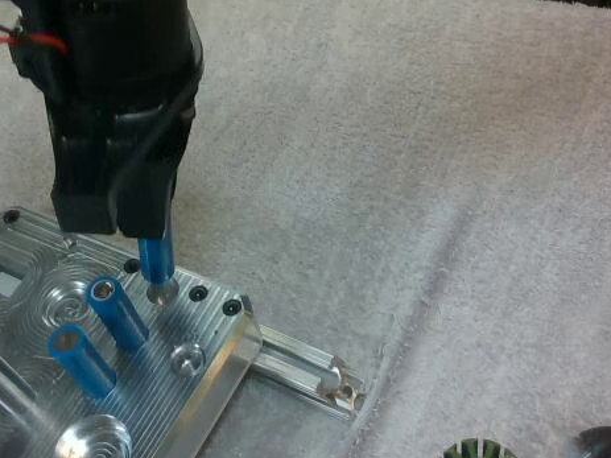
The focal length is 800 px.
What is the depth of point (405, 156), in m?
0.532
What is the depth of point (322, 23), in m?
0.619
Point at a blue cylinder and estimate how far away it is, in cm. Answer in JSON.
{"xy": [70, 347], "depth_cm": 38.0}
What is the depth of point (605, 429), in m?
0.399
